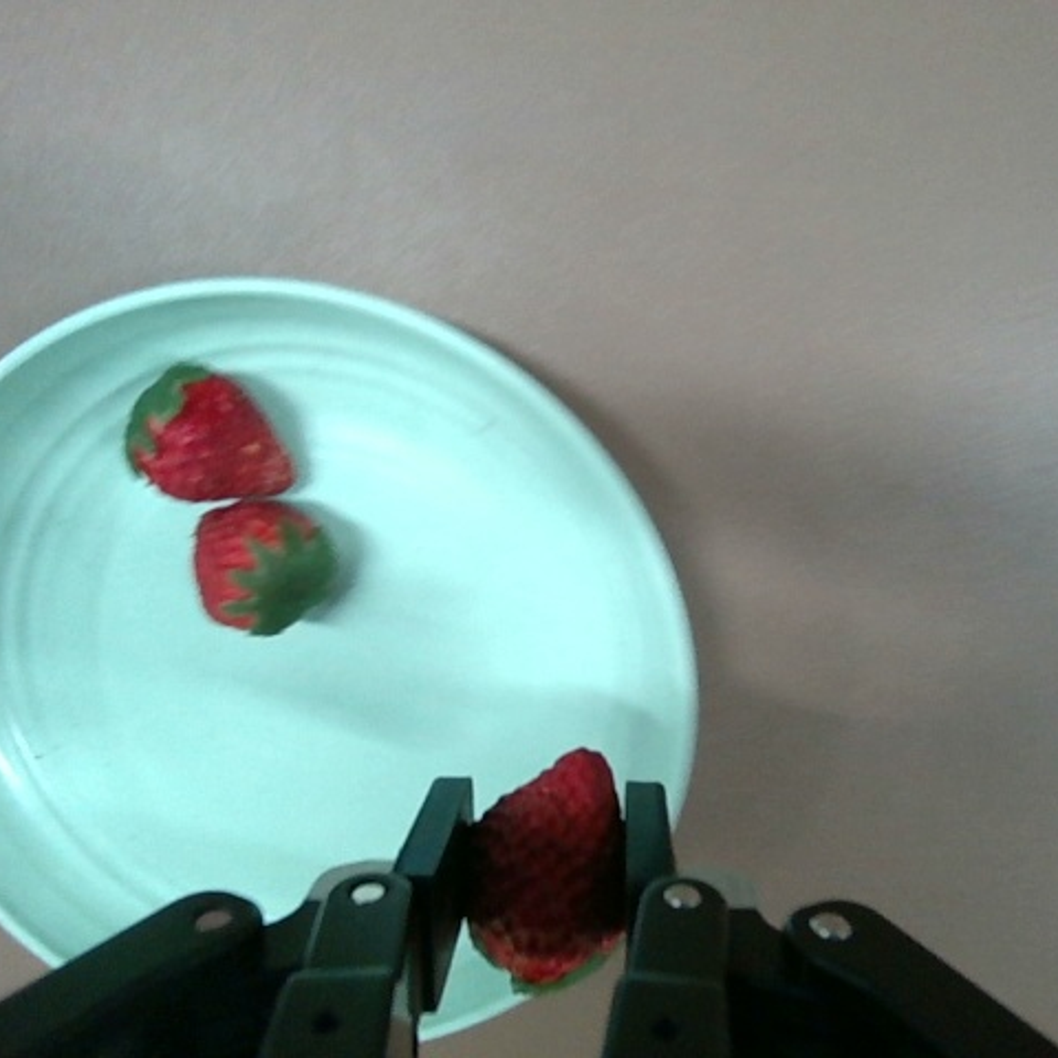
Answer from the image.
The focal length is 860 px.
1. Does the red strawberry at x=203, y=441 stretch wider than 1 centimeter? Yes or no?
Yes.
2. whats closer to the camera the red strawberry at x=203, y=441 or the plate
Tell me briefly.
The red strawberry is closer.
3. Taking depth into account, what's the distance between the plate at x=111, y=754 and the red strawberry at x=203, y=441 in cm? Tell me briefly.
Around 9.9 centimeters, point to point.
